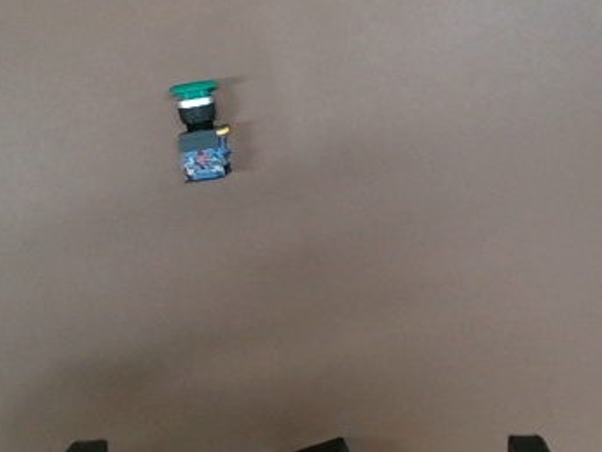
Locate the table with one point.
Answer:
(526, 166)

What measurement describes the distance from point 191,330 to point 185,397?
0.065 m

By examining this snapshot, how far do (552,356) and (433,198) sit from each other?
174 mm

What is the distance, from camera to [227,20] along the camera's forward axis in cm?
55.0

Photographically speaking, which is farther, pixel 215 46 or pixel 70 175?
pixel 70 175

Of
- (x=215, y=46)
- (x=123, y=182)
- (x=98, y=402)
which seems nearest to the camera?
(x=215, y=46)

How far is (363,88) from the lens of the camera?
54.6cm

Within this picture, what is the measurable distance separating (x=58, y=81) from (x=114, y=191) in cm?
10.3

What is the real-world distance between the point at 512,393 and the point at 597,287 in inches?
4.70

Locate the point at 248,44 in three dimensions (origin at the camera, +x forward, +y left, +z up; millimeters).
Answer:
(552, 42, 149)

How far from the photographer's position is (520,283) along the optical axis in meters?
0.562

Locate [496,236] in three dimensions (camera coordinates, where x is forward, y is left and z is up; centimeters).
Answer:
(55.6, -16.4, -0.9)

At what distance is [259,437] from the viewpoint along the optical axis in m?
0.628

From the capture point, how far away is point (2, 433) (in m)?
0.665

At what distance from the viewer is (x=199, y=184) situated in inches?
22.99

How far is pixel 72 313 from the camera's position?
62.7 cm

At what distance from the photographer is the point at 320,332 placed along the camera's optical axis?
0.597 metres

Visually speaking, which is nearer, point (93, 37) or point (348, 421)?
point (93, 37)
